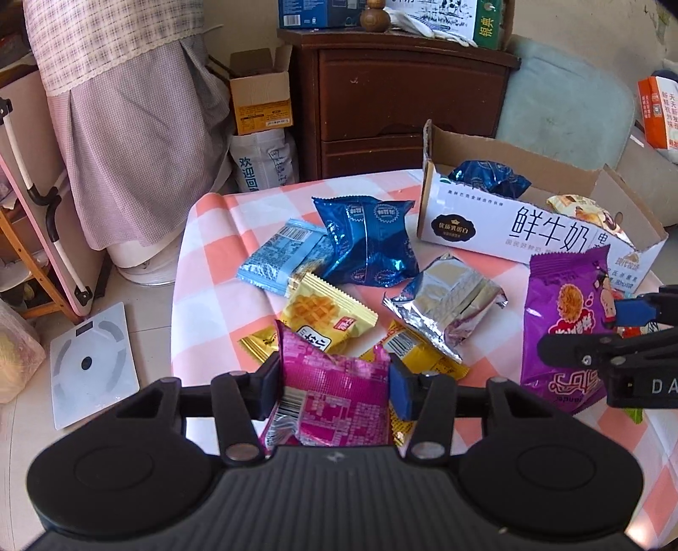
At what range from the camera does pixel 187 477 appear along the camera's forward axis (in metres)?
0.05

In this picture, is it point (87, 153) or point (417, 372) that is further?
point (87, 153)

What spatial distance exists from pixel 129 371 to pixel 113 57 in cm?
58.7

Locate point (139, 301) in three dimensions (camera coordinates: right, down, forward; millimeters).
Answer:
(-465, 39, 649)

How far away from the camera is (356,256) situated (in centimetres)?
24.0

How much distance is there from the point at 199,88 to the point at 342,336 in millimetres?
576

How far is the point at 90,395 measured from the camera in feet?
1.55

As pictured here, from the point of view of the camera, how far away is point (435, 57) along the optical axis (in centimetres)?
46.7

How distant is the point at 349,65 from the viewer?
45.9cm

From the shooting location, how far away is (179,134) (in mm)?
496

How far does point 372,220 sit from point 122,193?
0.49 m

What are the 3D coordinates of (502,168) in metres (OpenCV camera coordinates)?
(0.171, -0.119, 0.273)

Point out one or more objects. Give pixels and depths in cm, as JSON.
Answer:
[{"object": "dark blue packet", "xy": [364, 241], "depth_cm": 23.6}, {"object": "white scale", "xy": [91, 364], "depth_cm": 51.8}, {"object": "light blue packet", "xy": [285, 256], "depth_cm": 26.4}, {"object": "checked cloth", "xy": [212, 306], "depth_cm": 25.1}, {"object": "magenta snack packet", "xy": [334, 403], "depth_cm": 12.3}, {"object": "dark wooden cabinet", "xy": [403, 101], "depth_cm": 53.6}]

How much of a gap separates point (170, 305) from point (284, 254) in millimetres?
503

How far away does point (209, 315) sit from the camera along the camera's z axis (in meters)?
0.24

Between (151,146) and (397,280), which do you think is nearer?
(397,280)

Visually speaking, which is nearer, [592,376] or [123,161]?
[592,376]

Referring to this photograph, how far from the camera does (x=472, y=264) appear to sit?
0.28 metres
